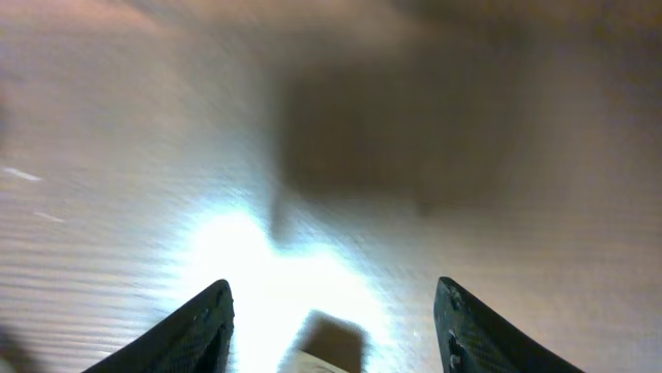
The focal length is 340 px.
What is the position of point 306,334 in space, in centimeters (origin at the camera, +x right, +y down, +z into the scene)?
(-0.8, 5.8, 13.1)

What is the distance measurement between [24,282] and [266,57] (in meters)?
0.128

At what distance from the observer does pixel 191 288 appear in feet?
0.423

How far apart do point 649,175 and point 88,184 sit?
20.3 cm

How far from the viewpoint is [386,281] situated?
127 millimetres

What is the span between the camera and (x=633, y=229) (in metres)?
0.122

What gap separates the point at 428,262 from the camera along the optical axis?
4.94 inches

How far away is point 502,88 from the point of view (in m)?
0.114

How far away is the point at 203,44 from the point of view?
0.373 feet

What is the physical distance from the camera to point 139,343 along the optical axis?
0.200 feet

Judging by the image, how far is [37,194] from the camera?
0.406 feet

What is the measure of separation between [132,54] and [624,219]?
7.26 inches

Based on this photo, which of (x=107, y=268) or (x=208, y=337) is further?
(x=107, y=268)

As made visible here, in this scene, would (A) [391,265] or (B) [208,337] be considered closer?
(B) [208,337]

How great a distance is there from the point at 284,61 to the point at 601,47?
10.6 centimetres

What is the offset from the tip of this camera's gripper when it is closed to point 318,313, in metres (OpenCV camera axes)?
(-0.004, 0.015, 0.035)

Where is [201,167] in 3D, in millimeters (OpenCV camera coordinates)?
(-46, -6, 121)

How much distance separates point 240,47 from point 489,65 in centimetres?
8.5

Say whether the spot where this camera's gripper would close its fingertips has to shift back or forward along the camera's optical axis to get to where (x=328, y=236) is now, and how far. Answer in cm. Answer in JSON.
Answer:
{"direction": "forward", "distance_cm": 3.0}

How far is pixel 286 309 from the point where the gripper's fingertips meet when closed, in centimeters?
4.1

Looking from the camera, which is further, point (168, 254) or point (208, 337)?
point (168, 254)

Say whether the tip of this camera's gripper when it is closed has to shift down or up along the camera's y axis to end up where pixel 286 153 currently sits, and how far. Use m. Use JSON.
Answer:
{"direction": "up", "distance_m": 0.046}

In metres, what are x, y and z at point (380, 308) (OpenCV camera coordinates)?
(0.020, 0.047, 0.129)

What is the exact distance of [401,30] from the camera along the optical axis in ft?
0.366

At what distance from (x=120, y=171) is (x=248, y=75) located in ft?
0.193
